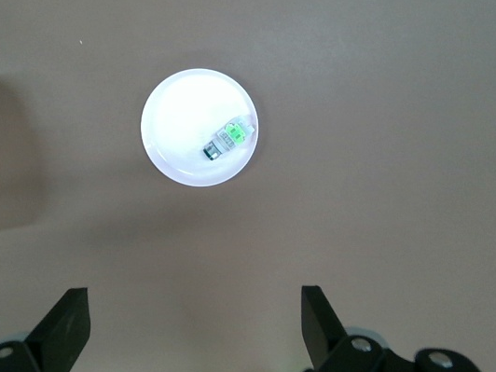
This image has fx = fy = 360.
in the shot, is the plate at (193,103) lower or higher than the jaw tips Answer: higher
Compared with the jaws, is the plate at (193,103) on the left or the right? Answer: left
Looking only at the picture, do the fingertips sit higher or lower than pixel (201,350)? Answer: higher
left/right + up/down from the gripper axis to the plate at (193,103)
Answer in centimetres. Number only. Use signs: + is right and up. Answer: [-2.6, 10.3]
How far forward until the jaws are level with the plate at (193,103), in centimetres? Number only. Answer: 42.4
